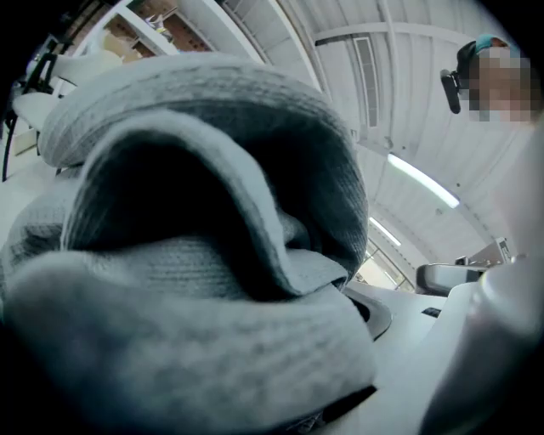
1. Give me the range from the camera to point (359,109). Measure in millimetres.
1315 mm
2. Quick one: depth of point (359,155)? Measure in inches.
97.2 in
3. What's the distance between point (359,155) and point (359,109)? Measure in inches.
54.2 in
